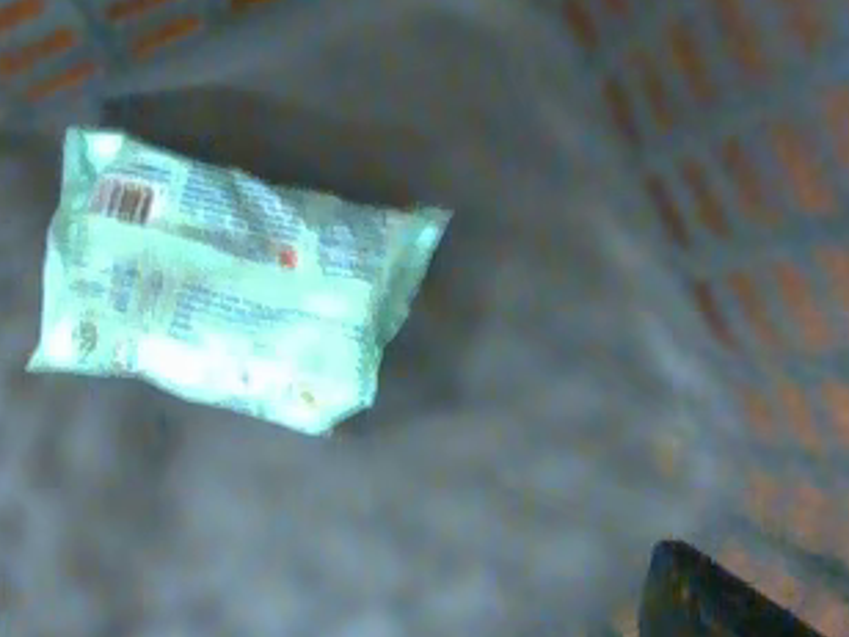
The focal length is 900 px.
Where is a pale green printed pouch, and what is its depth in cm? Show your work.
Position in the image: (230, 282)
Endpoints: (47, 245), (402, 325)
Size in the image = √((402 - 47)² + (325 - 245)²) = 364 px
True size ≈ 12.0 cm
Distance = focal length × true size / size in the image = 900 × 12.0 / 364 = 29.7 cm
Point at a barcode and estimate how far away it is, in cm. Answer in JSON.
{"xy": [119, 199], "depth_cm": 28.7}
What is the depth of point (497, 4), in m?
0.306
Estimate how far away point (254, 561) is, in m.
0.304
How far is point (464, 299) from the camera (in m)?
0.305
